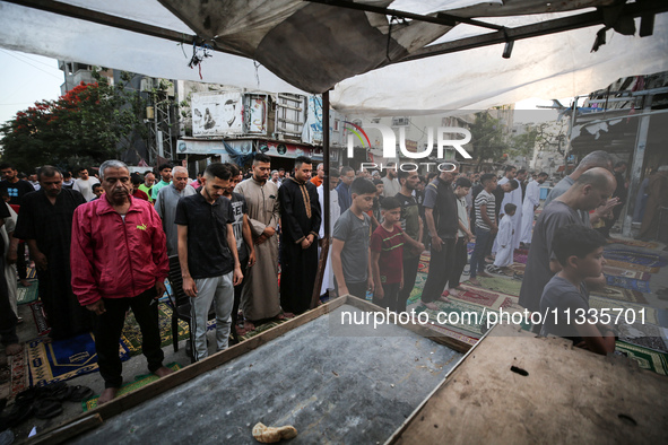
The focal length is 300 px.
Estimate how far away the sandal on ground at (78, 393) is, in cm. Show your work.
Edge pixels: (68, 393), (93, 393)
Real size ≈ 22.0 cm
Size in pixels = 93 - 68 = 25 px
Depth = focal length × real size / size in pixels = 300 × 22.0 / 25 = 264.0 cm
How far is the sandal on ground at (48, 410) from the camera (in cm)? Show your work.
Edge pixels: (34, 409), (63, 409)
Real size ≈ 22.5 cm
Size in pixels = 63 - 34 = 29 px
Depth = focal length × real size / size in pixels = 300 × 22.5 / 29 = 232.8 cm
